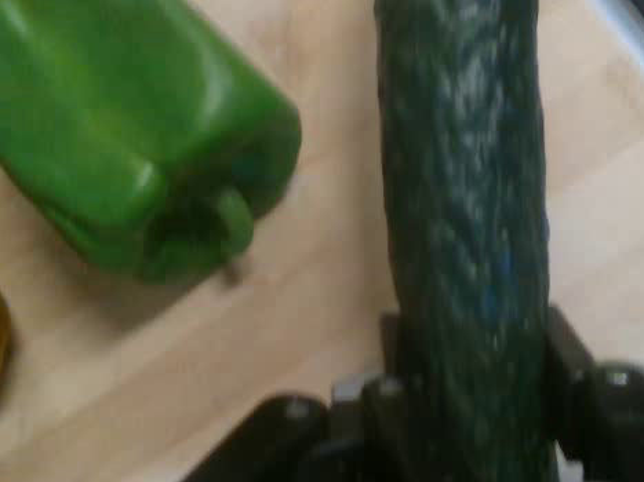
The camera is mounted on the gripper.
Tell me: the surface at (419, 473) or the surface at (611, 281), which is nearer the camera? The surface at (419, 473)
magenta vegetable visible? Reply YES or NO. NO
Find a green pepper. Give the pixel, then the depth in centimeters. (120, 116), 19 cm
Please verify whether the lens is less than 7.8 cm from the surface at (454, 47). Reply YES or NO. NO
How far from the camera would you say the cucumber is? No need to be exact. 16 cm
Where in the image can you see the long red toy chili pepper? Not in the image
Point to the wooden cutting board. (308, 317)
